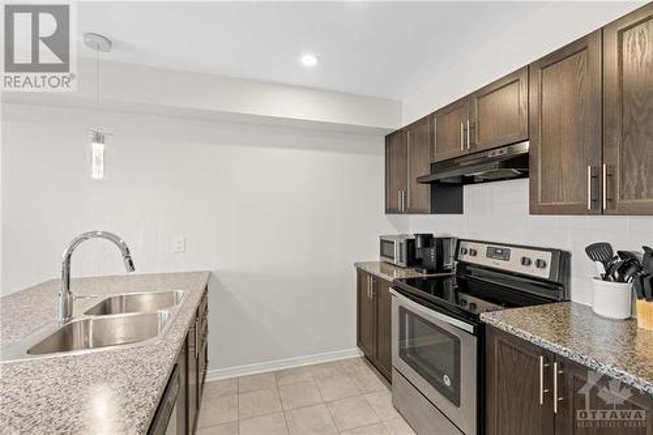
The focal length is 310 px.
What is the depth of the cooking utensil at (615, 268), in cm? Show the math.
Opposite edges: (615, 255), (615, 282)
Physical size ≈ 12.2 cm
Apparent size = 282 - 255 = 27 px
Depth = focal length × physical size / apparent size = 310 × 12.2 / 27 = 140.1 cm
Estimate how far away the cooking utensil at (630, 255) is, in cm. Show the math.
Opposite edges: (616, 253), (641, 256)
Physical size ≈ 11.9 cm
Apparent size = √((641 - 616)² + (256 - 253)²) = 25 px
Depth = focal length × physical size / apparent size = 310 × 11.9 / 25 = 147.6 cm
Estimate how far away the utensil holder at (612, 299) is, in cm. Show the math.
Opposite edges: (612, 281), (612, 319)
Physical size ≈ 16.9 cm
Apparent size = 319 - 281 = 38 px
Depth = focal length × physical size / apparent size = 310 × 16.9 / 38 = 137.9 cm
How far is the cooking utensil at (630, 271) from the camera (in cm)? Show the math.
Opposite edges: (636, 259), (618, 282)
Physical size ≈ 13.1 cm
Apparent size = √((636 - 618)² + (282 - 259)²) = 29 px
Depth = focal length × physical size / apparent size = 310 × 13.1 / 29 = 140.0 cm
